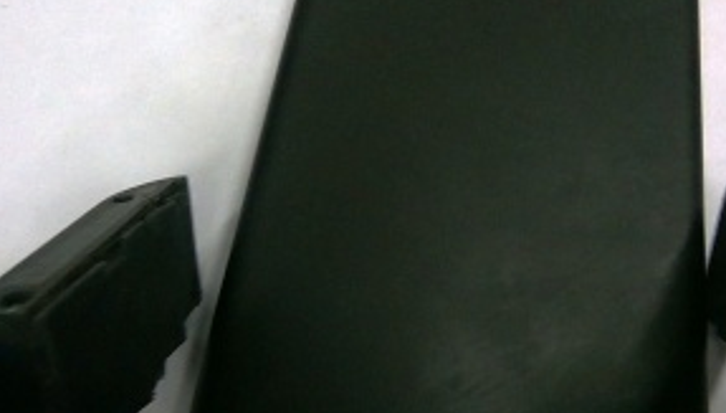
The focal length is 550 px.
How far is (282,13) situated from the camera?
115mm

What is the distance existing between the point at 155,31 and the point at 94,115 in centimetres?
2.1

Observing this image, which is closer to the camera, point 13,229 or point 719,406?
point 719,406

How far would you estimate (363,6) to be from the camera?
10.9cm

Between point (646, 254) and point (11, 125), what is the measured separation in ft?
0.389

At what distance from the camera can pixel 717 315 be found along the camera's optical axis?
8.2cm

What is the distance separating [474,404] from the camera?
0.080 metres

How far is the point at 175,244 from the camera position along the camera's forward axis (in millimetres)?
83

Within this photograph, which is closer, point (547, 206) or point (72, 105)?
point (547, 206)

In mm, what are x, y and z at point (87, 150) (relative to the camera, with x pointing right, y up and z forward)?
(-53, 11, 108)

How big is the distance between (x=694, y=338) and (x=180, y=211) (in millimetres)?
80

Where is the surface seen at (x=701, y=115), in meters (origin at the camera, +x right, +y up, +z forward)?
(0.065, 0.018, 0.101)

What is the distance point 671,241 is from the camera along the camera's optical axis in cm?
8.5

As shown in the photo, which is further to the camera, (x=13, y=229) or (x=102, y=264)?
(x=13, y=229)

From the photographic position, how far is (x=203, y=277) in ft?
0.300

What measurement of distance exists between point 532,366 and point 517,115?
1.78 inches

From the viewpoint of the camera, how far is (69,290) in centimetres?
6.4

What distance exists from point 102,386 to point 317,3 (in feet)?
0.255

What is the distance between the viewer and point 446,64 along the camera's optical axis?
10.4 cm

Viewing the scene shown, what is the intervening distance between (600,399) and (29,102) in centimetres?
11.7

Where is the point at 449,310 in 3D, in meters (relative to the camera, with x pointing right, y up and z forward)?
(0.013, -0.016, 0.084)
